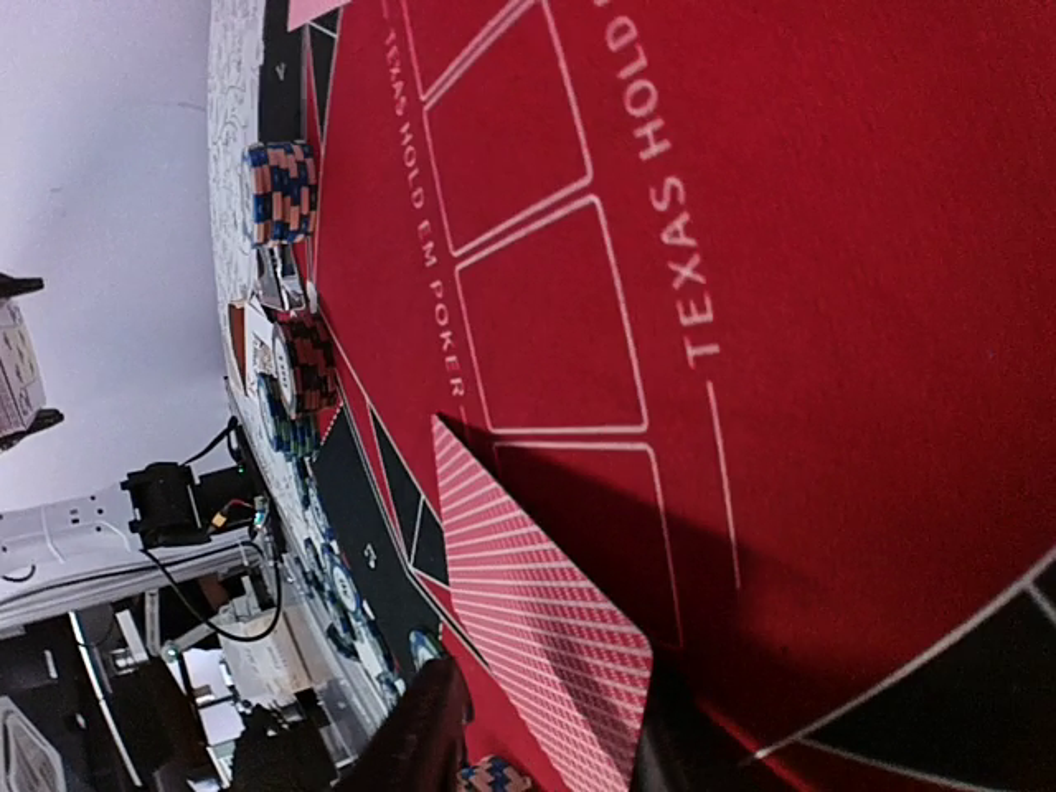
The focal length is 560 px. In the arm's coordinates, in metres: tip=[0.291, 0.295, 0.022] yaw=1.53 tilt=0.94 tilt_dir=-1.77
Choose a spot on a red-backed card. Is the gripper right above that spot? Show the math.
Red-backed card: at (537, 637)
Where the gripper would land: (564, 666)
Gap right in the picture ~ -0.011 m
Gap up in the picture ~ -0.001 m
Picture right, in the arm's axes = (cos(yaw), sin(yaw)) = (cos(1.53), sin(1.53)) = (0.041, 0.999)
Picture up, in the arm's axes = (-sin(yaw), cos(yaw)) = (-0.999, 0.041)
Move = gap right * picture right + gap up * picture up = -0.011 * (0.041, 0.999) + (-0.001) * (-0.999, 0.041) = (0.001, -0.011) m
New position = tip + move = (0.291, 0.295) + (0.001, -0.011) = (0.292, 0.284) m
Distance to move = sqrt(0.001**2 + (-0.011)**2) = 0.011 m
Lined up (within 0.02 m)? 0.011 < 0.02, so yes
